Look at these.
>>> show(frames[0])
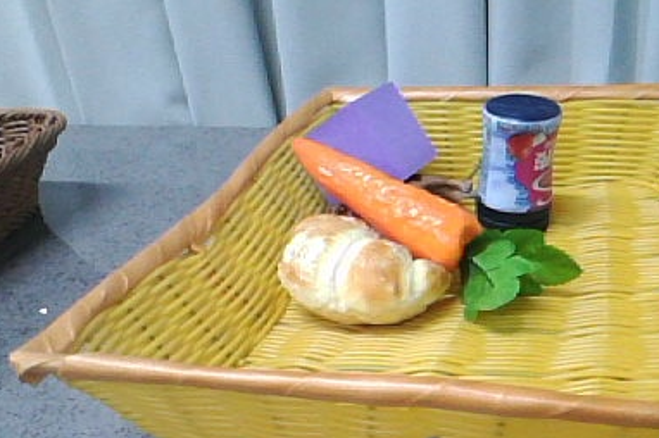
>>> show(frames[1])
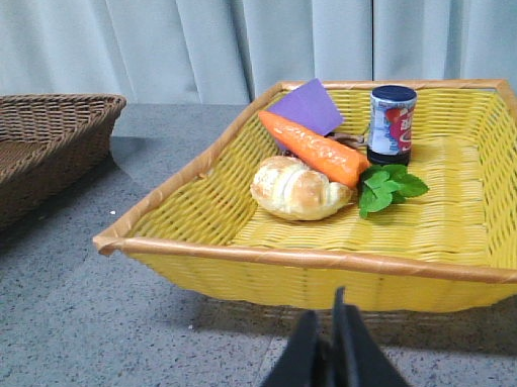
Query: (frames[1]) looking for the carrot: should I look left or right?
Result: Right
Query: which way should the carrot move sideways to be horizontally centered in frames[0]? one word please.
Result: Left
